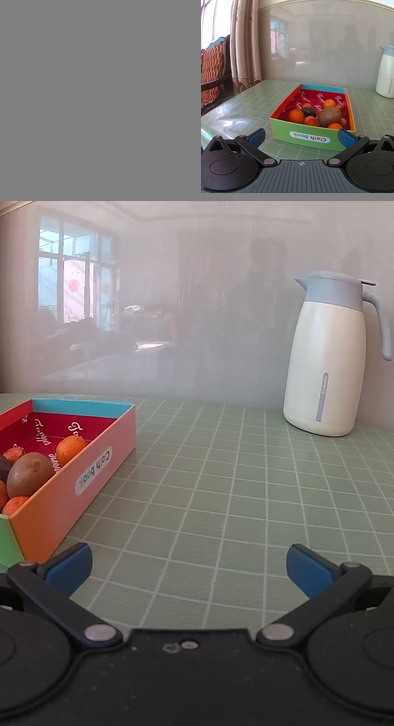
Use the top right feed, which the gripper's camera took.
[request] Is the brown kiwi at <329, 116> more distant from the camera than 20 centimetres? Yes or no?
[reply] yes
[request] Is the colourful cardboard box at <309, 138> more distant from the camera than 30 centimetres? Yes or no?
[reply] no
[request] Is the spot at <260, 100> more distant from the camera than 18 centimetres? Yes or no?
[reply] yes
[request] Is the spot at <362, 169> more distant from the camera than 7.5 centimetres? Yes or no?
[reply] no
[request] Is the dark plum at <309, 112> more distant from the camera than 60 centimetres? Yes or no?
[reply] no
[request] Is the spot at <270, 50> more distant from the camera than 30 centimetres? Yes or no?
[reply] yes
